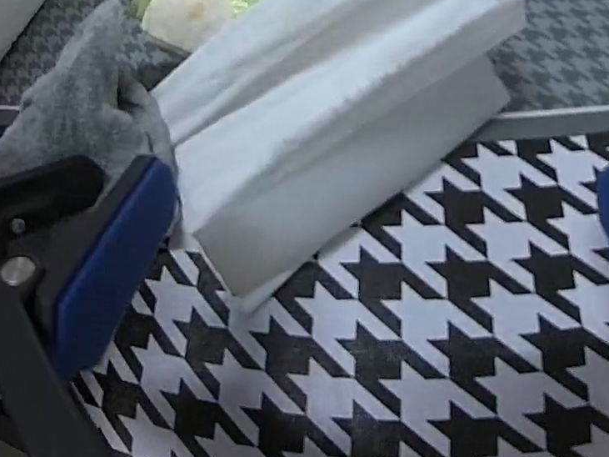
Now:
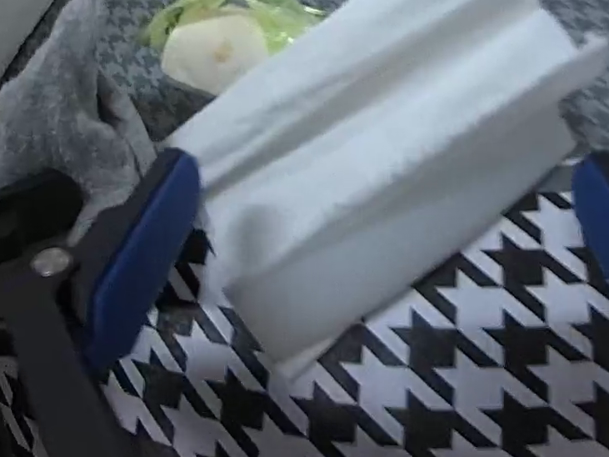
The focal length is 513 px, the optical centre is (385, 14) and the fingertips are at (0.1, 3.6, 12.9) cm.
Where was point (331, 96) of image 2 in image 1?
[288, 53]
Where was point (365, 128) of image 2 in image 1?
[316, 79]
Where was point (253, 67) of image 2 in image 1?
[220, 27]
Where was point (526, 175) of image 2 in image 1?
[463, 125]
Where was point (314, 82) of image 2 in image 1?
[273, 41]
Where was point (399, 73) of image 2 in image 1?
[346, 32]
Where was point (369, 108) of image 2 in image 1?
[321, 64]
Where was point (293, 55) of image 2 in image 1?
[254, 16]
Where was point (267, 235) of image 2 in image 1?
[229, 175]
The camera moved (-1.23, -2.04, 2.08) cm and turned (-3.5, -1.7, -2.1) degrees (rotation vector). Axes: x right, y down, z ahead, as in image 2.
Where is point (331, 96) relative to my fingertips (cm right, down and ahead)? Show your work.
In image 1: (288, 53)
Lens distortion: small
Corrected for the turn = (288, 53) rotated by (3.5, 1.7, 2.1) degrees = (303, 18)
Parallax in y = 18 - 96 = -78 px
Pixels from centre = 18 - 14 = 4 px
Depth = (focal length * move down - pixels from centre * move ahead) / parallax = (513 * (-2.04) - 4 * 2.08) / (-78) = (-1046.52 - 8.32) / (-78) = -1054.84 / (-78) = 13.5 cm
Right of the camera = (x - centre x) * depth / focal length = (331 - 385) * 13.5 / 513 = -1.4 cm
Down from the camera = (y - centre y) * depth / focal length = (96 - 14) * 13.5 / 513 = 2.2 cm
Offset = (right, down, depth) - fingertips = (-1.4, 2.2, 13.5) - (0.1, 3.6, 12.9) = (-1.5, -1.4, 0.6) cm
Between the fingers? maybe
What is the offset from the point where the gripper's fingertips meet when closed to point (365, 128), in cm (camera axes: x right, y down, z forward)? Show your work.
In image 1: (316, 79)
Lens distortion: small
Corrected for the turn = (316, 79) rotated by (3.5, 1.7, 2.1) degrees = (330, 45)
Parallax in y = 45 - 128 = -83 px
Pixels from centre = 45 - 14 = 31 px
Depth = (focal length * move down - pixels from centre * move ahead) / parallax = (513 * (-2.04) - 31 * 2.08) / (-83) = (-1046.52 - 64.48) / (-83) = -1111 / (-83) = 13.4 cm
Right of the camera = (x - centre x) * depth / focal length = (365 - 385) * 13.4 / 513 = -0.5 cm
Down from the camera = (y - centre y) * depth / focal length = (128 - 14) * 13.4 / 513 = 3.0 cm
Offset = (right, down, depth) - fingertips = (-0.5, 3.0, 13.4) - (0.1, 3.6, 12.9) = (-0.6, -0.6, 0.5) cm
Between the fingers? maybe
